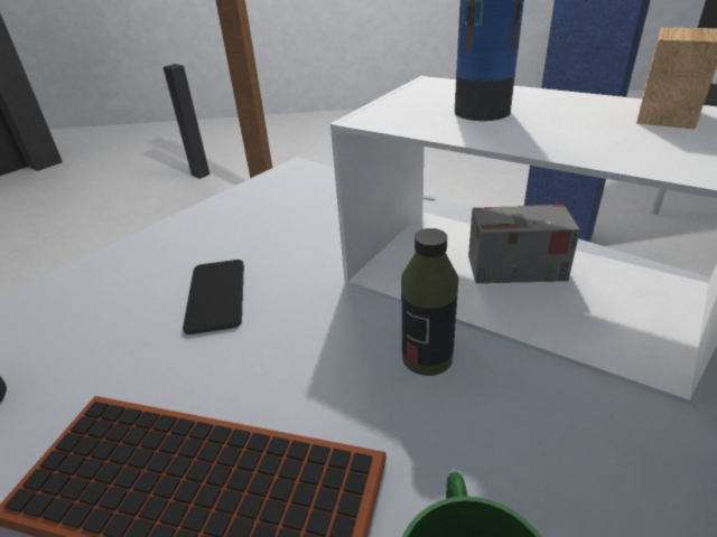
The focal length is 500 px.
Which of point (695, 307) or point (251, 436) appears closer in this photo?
point (251, 436)

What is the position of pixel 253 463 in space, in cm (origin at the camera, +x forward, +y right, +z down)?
(42.6, -8.9, 16.7)

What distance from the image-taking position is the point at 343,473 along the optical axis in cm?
41.4

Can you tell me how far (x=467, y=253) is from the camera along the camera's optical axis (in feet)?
2.266

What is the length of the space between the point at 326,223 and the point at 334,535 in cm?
50.2

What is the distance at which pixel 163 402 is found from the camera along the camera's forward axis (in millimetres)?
510

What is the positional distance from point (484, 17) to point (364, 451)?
40.9cm

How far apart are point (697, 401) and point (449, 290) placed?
0.252 meters

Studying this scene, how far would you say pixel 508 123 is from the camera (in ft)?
1.670

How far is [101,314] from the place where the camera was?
634 millimetres

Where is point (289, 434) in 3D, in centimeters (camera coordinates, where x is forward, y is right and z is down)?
(45.2, -6.2, 15.0)

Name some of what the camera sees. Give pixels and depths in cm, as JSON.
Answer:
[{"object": "block", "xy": [679, 77], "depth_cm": 45.3}, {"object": "box", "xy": [522, 244], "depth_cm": 59.7}, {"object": "bottle", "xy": [429, 305], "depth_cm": 46.6}, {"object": "phone", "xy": [215, 298], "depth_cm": 63.6}]

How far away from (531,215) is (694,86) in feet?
0.694

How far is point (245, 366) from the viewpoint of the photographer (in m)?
0.545

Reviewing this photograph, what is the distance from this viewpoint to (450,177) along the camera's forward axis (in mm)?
2574

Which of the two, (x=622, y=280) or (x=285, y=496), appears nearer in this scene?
(x=285, y=496)

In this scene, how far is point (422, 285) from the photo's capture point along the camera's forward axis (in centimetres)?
45.9

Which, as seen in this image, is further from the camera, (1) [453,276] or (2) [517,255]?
(2) [517,255]
